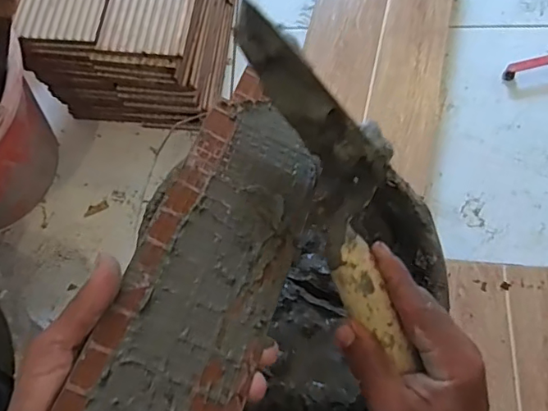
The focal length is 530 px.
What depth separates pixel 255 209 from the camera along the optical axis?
1.270 ft

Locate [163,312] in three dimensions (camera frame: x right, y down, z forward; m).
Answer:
(-0.068, 0.065, 0.338)

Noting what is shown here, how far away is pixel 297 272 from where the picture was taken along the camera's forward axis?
513 mm

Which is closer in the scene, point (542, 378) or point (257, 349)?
point (257, 349)

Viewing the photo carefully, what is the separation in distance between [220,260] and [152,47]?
1.089 ft

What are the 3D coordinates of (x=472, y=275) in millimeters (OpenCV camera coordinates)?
(233, 81, 625)

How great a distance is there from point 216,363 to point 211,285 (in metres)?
0.049

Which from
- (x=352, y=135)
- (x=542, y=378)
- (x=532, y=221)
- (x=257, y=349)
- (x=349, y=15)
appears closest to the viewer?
(x=352, y=135)

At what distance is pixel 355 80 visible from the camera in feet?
2.312

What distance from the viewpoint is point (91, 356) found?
0.312 meters

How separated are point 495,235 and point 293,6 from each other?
44.5 centimetres

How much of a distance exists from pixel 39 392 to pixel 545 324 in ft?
1.739

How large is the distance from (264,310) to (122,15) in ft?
1.367

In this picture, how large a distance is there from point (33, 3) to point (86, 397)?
487 millimetres

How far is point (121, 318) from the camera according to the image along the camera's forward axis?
32.6 cm

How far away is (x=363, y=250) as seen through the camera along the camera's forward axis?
0.349m

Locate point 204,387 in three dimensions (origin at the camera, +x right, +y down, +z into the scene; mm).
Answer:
(-41, 108, 328)

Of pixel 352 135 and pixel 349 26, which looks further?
pixel 349 26

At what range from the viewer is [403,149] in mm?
664

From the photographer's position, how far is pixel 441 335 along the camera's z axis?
328mm

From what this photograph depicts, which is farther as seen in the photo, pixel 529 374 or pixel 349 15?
pixel 349 15

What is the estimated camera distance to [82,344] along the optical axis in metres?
0.314

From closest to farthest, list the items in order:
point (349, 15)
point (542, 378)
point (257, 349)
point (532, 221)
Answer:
point (257, 349)
point (542, 378)
point (532, 221)
point (349, 15)
